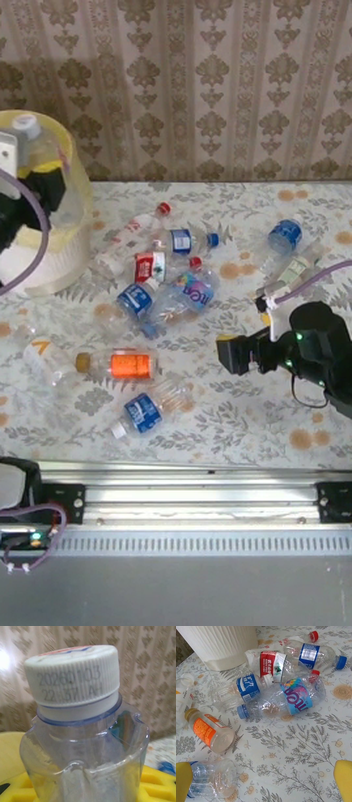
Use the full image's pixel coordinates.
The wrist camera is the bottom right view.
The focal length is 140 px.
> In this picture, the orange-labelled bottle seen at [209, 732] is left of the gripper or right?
left
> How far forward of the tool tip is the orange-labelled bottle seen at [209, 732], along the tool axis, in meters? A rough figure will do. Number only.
0.17
